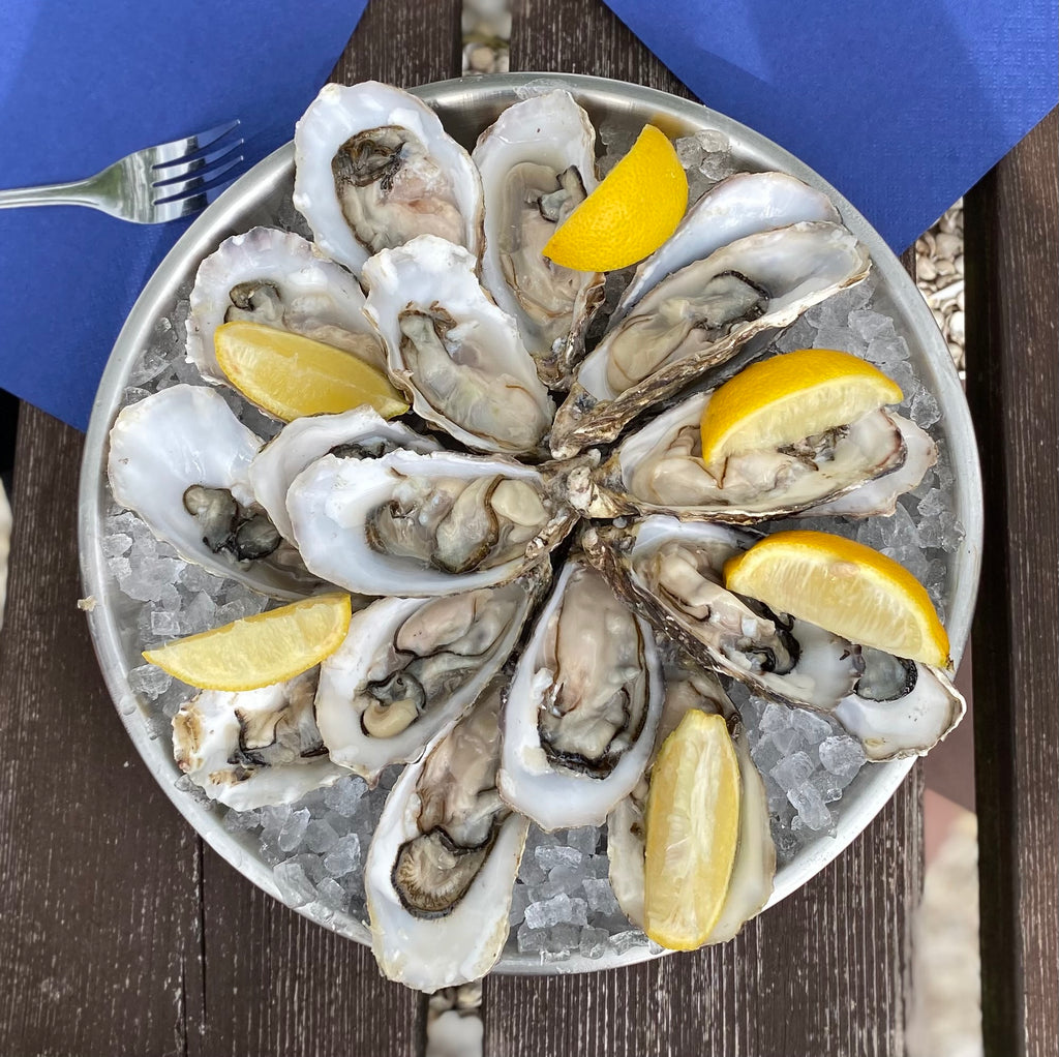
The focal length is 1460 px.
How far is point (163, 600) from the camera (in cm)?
50.2
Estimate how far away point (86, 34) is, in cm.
54.8
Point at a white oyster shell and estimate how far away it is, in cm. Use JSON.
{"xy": [703, 323], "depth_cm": 48.5}
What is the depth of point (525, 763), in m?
0.466
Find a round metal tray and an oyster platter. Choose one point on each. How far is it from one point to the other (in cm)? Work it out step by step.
Round metal tray: at (467, 124), depth ≈ 50.9 cm
Oyster platter: at (526, 526), depth ≈ 47.9 cm
Gap across the image ≈ 14.2 cm
Depth gap = 50.9 − 47.9 = 3.0 cm
Distance = √(gap across the image² + depth gap²) = √(14.2² + 3.0²) = 14.5 cm
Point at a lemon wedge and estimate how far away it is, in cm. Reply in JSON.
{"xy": [691, 832], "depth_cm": 44.8}
